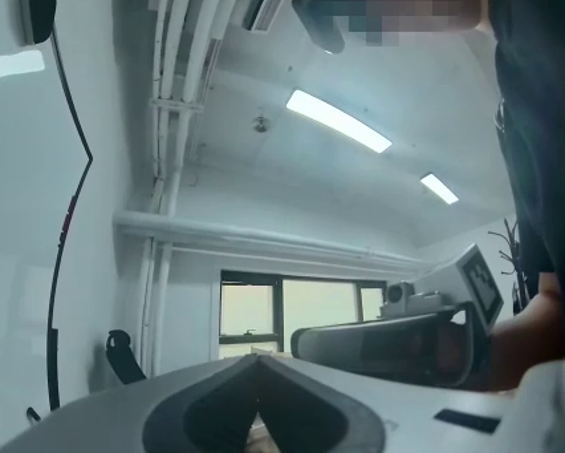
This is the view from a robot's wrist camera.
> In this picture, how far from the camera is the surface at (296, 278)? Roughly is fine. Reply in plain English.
Seen from the camera, the surface at (296, 278) lies at a depth of 305 cm.
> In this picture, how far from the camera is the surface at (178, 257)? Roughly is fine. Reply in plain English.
Seen from the camera, the surface at (178, 257) lies at a depth of 210 cm.
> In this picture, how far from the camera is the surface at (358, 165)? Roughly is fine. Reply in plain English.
Seen from the camera, the surface at (358, 165) lies at a depth of 303 cm.
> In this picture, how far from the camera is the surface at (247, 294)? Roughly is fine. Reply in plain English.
Seen from the camera, the surface at (247, 294) lies at a depth of 260 cm.
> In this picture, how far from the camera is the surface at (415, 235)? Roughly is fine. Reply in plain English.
Seen from the camera, the surface at (415, 235) lies at a depth of 487 cm.
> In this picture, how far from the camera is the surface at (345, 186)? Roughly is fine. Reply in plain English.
Seen from the camera, the surface at (345, 186) lies at a depth of 348 cm.
